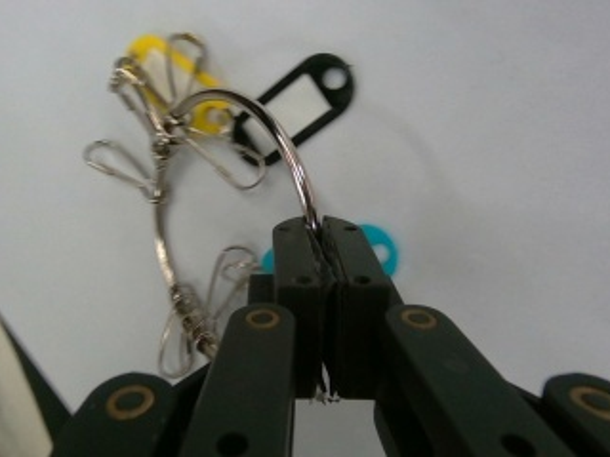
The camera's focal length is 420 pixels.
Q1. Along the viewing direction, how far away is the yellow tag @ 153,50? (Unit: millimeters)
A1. ~154 millimeters.

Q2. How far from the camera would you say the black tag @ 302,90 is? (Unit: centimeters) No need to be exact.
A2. ~14 centimeters.

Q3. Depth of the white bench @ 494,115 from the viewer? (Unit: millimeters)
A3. ~128 millimeters.

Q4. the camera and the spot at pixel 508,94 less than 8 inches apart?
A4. Yes.

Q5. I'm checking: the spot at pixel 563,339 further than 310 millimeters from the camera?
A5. No.

